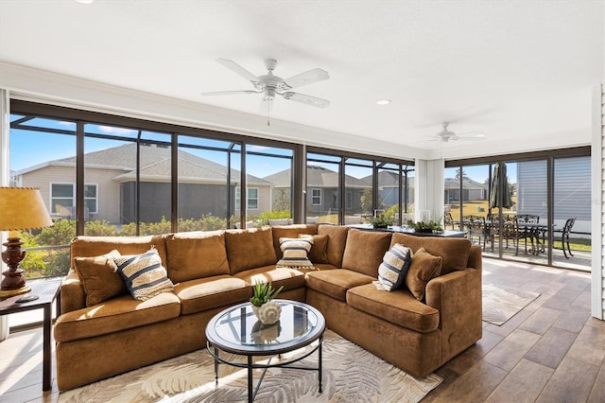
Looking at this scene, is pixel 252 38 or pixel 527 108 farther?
pixel 527 108

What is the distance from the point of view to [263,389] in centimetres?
213

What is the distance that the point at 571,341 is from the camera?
2807 mm

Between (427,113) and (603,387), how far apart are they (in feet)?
11.5

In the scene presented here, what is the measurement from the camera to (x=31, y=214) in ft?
7.47

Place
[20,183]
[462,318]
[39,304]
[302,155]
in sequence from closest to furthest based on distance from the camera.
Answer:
1. [39,304]
2. [462,318]
3. [20,183]
4. [302,155]

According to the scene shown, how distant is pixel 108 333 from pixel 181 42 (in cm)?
238

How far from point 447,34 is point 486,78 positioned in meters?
1.18

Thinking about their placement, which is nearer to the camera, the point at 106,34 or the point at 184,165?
the point at 106,34

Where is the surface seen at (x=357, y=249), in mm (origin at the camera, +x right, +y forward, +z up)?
(676, 3584, -583)

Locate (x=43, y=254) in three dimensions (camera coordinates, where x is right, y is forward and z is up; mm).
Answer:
(-2931, 3312, -603)

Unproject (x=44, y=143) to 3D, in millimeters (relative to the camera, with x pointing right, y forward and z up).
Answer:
(-2909, 3312, 657)

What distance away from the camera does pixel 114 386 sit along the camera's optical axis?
7.17 ft

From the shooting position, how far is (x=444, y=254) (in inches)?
109

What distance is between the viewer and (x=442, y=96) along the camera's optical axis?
367 cm

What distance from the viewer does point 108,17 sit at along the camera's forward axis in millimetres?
2088

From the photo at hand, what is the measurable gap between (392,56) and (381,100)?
1242mm

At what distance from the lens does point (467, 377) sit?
2244 millimetres

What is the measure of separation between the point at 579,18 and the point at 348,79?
1819 millimetres

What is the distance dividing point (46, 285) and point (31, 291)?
0.70 feet

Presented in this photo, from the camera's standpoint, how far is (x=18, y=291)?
90.7 inches

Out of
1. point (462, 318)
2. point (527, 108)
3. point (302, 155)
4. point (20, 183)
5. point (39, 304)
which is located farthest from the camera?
point (302, 155)

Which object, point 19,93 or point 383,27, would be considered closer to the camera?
point 383,27
